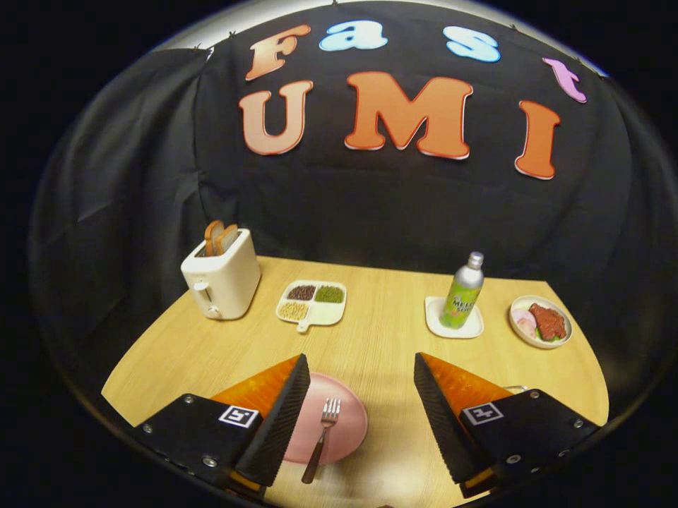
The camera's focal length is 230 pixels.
Q1. I'd like to know which is nearer the camera: the pink plate @ (345, 422) or the white divided tray @ (320, 314). Reply in plain English.
A1. Closer: the pink plate

Q2. Find the depth of the cream toaster @ (222, 279). Reply in plain English.
A2. That's 437 mm.

Q3. Let me know how far beyond the wooden table @ (384, 332) the surface at (234, 139) sits along the viewing direction. Reply in plain English.
A3. That's about 230 mm.

